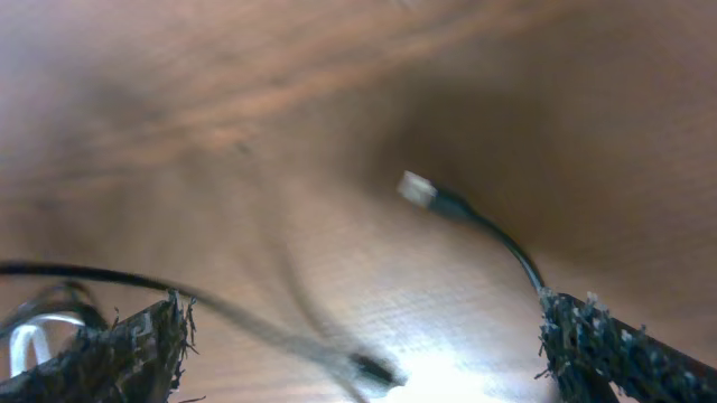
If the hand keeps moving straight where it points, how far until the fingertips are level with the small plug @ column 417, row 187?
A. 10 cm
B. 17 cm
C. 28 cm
A
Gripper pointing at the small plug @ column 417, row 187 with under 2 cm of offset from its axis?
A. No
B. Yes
A
